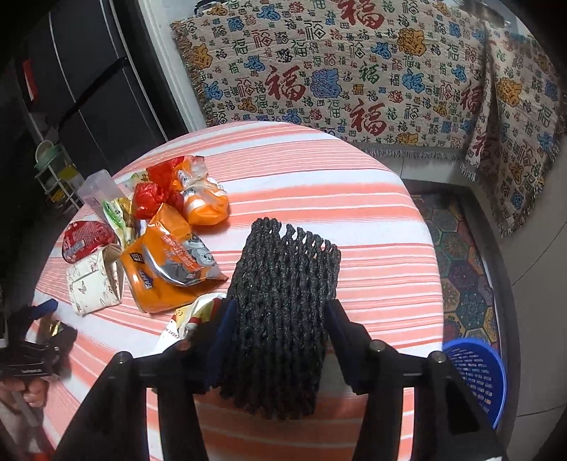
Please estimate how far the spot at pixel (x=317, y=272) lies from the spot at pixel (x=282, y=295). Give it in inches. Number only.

1.1

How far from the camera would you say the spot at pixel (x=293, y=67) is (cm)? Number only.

46.2

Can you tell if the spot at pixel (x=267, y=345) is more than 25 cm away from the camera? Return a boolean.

False

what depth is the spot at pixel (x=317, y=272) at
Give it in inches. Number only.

5.2

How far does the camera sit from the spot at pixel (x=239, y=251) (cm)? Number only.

18.8

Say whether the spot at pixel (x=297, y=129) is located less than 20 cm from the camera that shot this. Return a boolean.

False

